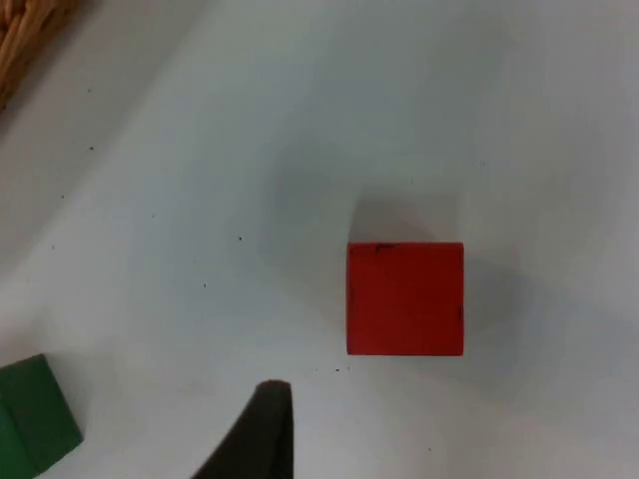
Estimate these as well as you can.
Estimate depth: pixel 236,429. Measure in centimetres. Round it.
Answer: 9 centimetres.
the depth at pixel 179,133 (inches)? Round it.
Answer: 12 inches.
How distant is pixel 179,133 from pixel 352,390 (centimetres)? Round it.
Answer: 16 centimetres.
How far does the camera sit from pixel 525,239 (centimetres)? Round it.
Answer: 31 centimetres.
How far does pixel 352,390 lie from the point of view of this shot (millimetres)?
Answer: 309 millimetres.
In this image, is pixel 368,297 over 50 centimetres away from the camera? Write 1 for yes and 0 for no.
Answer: 0
